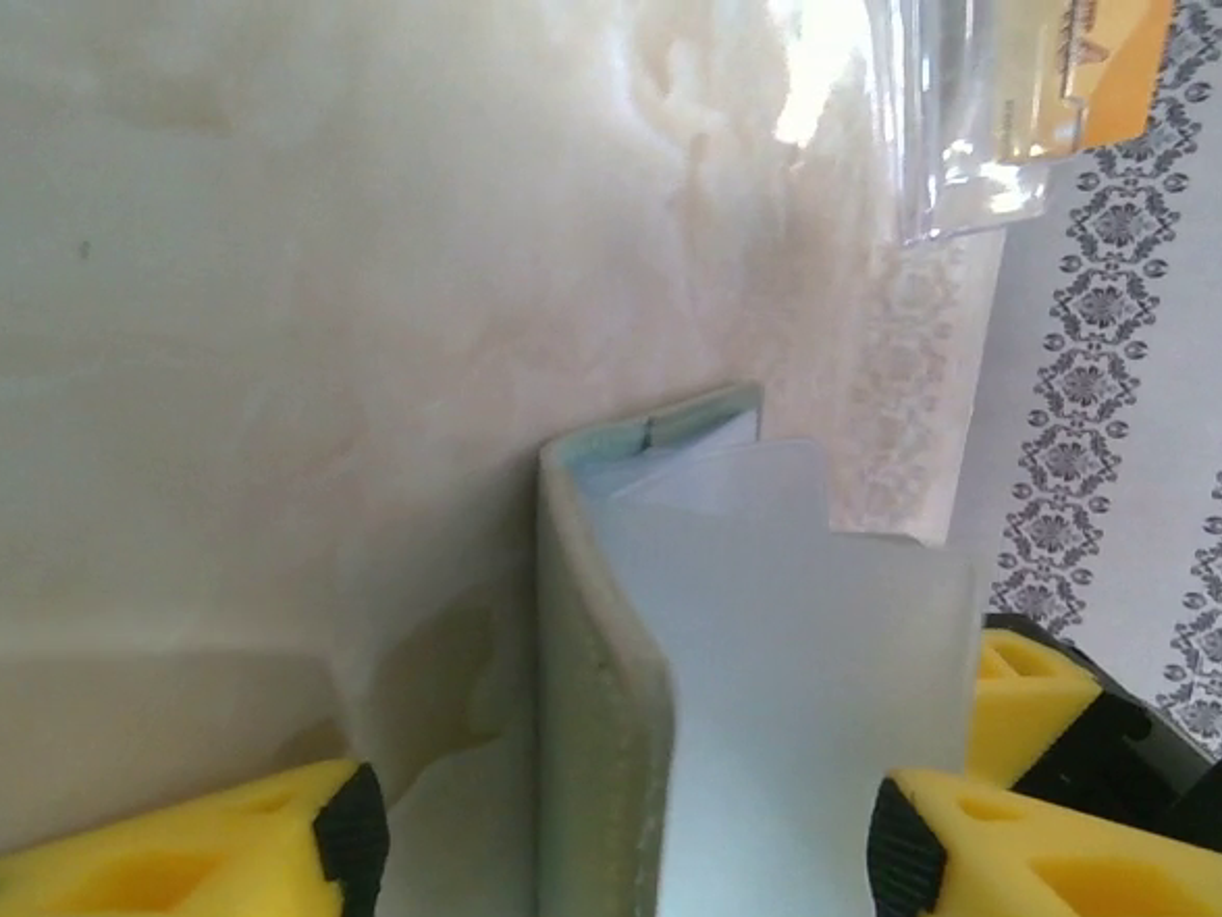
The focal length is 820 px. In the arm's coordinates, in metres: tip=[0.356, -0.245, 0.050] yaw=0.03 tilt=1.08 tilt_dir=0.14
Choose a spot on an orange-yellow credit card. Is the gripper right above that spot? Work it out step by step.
Orange-yellow credit card: at (1100, 63)
Going straight down, the gripper lands at: (392, 716)
Offset right in the image ≈ 0.285 m
Offset up in the image ≈ 0.109 m
Image right, in the arm's axes = (cos(yaw), sin(yaw)) = (cos(0.03), sin(0.03)) = (1.000, 0.030)
Image up, in the arm's axes = (-sin(yaw), cos(yaw)) = (-0.030, 1.000)
Move = offset right × image right + offset up × image up = 0.285 × (1.000, 0.030) + 0.109 × (-0.030, 1.000) = (0.282, 0.118) m
New position = tip + move = (0.356, -0.245) + (0.282, 0.118) = (0.638, -0.127) m
Distance to move = √(0.282² + 0.118²) = 0.306 m
Lined up (within 0.02 m)? 0.306 ≥ 0.02, so no
